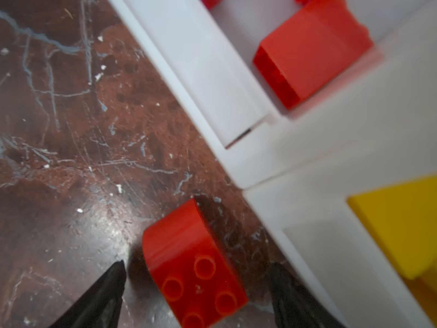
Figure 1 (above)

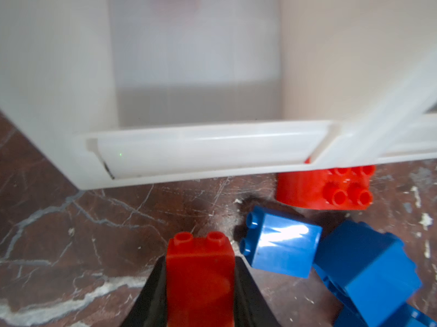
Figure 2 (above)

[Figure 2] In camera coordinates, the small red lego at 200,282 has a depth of 8cm.
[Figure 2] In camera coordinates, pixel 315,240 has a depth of 12cm.
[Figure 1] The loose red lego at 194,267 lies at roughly 8cm from the camera.
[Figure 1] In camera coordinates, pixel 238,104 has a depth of 6cm.
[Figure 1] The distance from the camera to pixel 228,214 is 10cm.
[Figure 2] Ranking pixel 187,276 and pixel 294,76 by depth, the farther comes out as pixel 294,76.
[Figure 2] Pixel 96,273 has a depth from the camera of 11cm.
